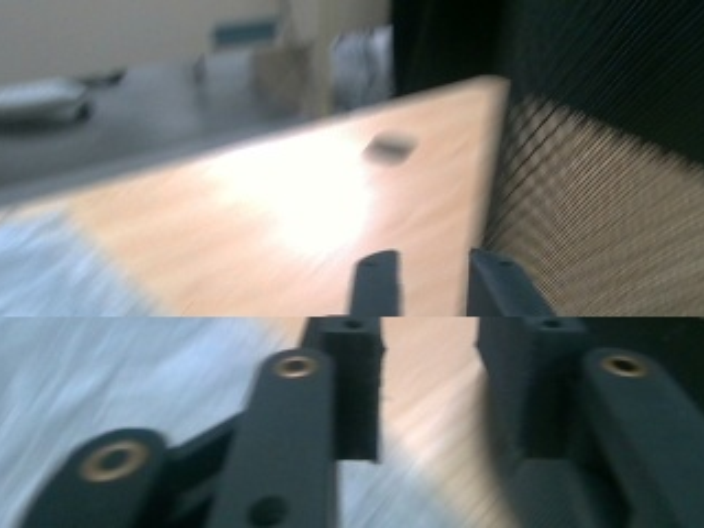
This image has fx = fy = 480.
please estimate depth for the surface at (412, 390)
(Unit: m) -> 0.263 meters.
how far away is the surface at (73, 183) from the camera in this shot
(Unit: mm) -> 1412 millimeters.
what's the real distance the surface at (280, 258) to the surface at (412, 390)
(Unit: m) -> 0.132 meters.
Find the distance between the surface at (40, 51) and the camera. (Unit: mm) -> 1251 millimeters.
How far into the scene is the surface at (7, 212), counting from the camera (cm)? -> 36.4 centimeters.
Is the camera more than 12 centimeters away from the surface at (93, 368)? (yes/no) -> Yes.
